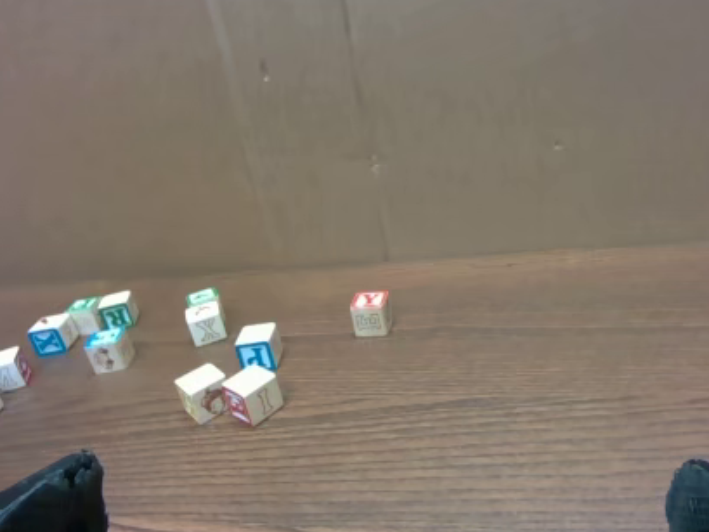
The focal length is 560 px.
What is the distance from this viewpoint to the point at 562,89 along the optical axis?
535 mm

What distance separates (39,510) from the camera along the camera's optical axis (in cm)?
7.8

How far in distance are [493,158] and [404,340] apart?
22.3 centimetres

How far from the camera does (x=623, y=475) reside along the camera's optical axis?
309 mm

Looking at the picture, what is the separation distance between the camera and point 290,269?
2.297ft

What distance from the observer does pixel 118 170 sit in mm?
724

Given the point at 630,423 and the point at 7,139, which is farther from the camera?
the point at 7,139

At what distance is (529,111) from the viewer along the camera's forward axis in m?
0.552

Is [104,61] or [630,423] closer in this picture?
[630,423]

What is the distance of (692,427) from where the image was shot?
330 mm

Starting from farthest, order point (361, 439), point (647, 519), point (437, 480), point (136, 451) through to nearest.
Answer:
point (136, 451) → point (361, 439) → point (437, 480) → point (647, 519)

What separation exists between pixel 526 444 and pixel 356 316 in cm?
20.3

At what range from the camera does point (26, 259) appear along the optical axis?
85.2 cm

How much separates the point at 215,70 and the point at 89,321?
0.988 feet

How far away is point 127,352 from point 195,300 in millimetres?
79

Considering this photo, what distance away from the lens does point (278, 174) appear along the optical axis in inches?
25.86

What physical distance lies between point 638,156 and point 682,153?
0.040 m

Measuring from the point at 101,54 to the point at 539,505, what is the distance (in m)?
0.644

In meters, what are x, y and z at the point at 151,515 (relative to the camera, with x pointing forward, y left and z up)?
(0.361, 0.127, -0.158)

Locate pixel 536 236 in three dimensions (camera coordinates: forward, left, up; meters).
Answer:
(0.603, -0.200, 0.032)

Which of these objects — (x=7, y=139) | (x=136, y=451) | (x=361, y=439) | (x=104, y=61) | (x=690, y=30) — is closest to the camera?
(x=361, y=439)

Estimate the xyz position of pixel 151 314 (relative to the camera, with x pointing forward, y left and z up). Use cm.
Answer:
(64.8, 22.5, -5.5)
